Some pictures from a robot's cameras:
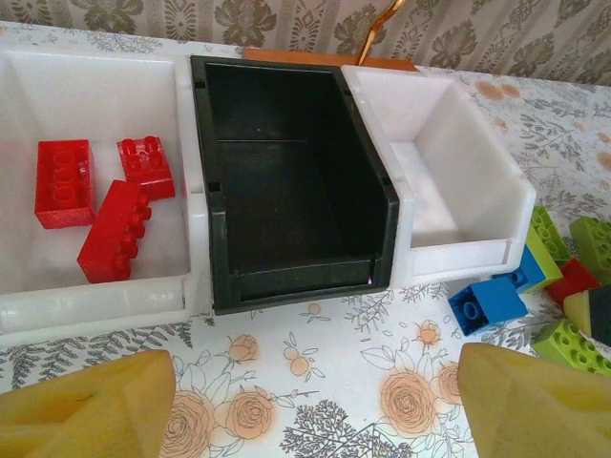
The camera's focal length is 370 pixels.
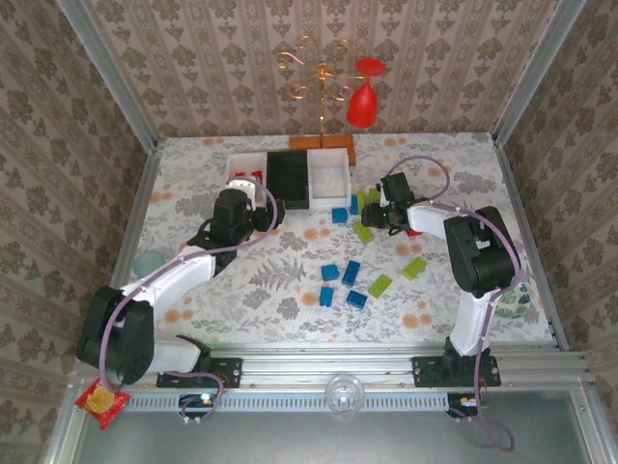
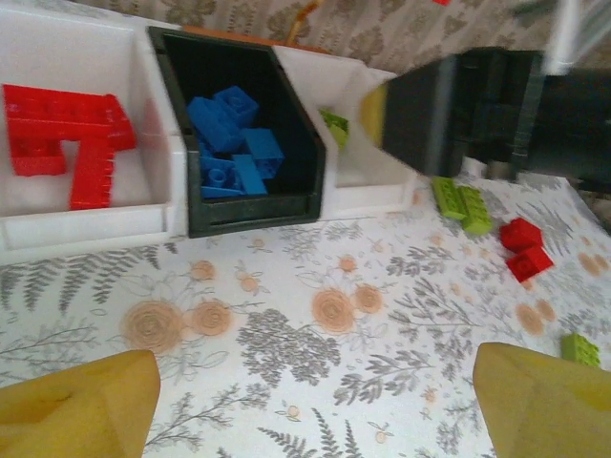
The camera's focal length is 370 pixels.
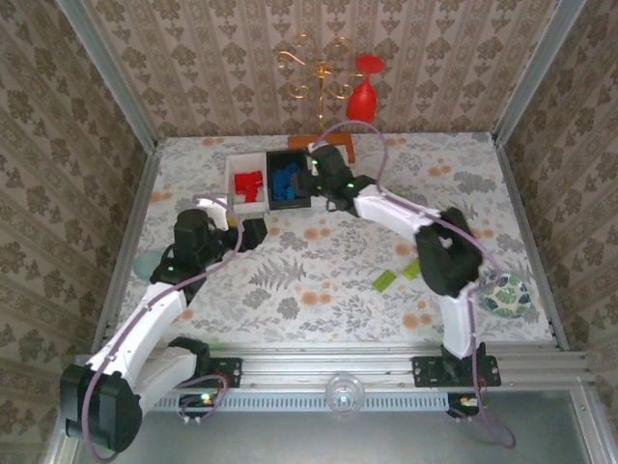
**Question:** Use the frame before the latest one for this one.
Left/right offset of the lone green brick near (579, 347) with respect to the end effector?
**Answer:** Probably 299 mm right.

